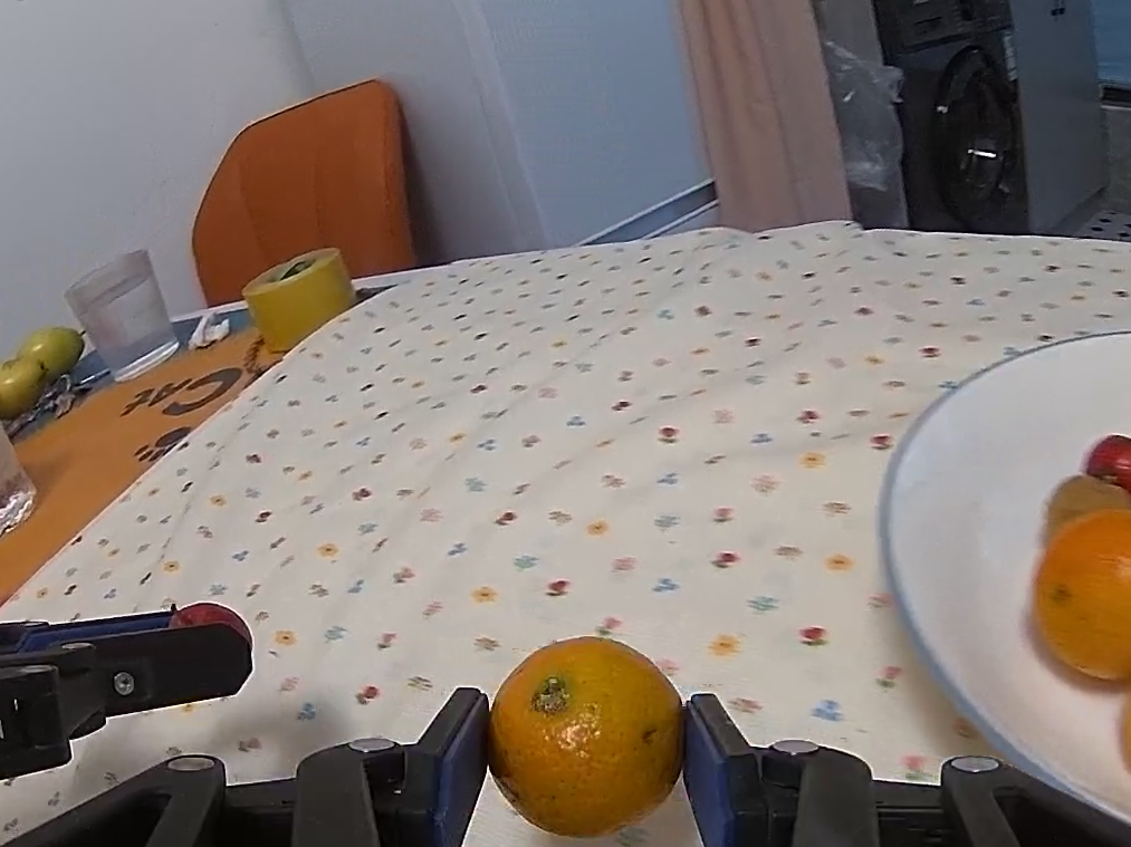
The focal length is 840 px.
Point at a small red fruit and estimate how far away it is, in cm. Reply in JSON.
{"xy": [1121, 461], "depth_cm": 21.1}
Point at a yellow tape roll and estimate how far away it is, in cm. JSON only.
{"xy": [308, 289], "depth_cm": 55.5}
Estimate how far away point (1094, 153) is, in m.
2.011
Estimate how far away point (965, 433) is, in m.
0.236
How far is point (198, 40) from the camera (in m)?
1.102
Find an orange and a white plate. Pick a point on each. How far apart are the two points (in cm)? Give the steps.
Orange: at (587, 722), depth ≈ 12.8 cm
White plate: at (978, 465), depth ≈ 23.2 cm
Offset across the image ≈ 12.6 cm
Depth offset = 23.2 - 12.8 = 10.4 cm
Distance = √(offset across the image² + depth offset²) = √(12.6² + 10.4²) = 16.3 cm
